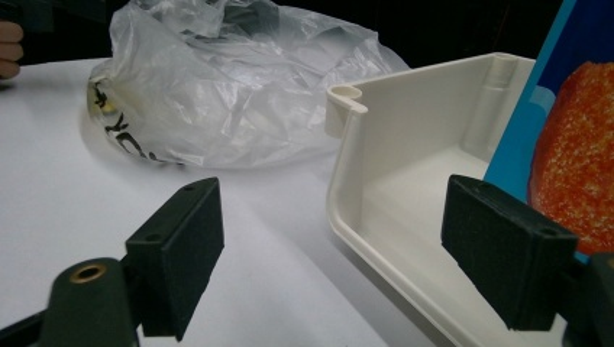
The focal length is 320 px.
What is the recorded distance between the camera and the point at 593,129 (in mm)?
146

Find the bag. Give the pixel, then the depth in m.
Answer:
(230,86), 0.207 m

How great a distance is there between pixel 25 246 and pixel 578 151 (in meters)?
0.296

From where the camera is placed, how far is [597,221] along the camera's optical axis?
5.63 inches

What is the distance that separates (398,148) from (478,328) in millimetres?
126

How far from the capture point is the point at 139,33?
259 millimetres

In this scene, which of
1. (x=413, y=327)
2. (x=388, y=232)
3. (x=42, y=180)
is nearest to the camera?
(x=413, y=327)

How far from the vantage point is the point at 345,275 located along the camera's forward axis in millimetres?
172

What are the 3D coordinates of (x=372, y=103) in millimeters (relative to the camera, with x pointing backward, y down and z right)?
(-192, -44, 41)

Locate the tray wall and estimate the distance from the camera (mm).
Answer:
[377, 217], 206 mm

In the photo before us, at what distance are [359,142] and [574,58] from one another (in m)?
0.115

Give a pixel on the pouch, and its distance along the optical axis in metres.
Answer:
(571,152), 0.154 metres

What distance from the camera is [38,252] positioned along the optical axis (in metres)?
0.173

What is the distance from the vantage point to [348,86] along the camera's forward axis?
6.87 inches

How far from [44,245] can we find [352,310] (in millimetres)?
176

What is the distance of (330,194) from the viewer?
0.166m

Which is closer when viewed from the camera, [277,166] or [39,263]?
[39,263]

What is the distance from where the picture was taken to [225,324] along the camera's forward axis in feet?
0.479

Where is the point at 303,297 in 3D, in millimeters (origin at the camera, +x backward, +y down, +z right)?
(-160, 62, -1)

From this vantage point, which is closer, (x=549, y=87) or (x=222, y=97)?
(x=549, y=87)
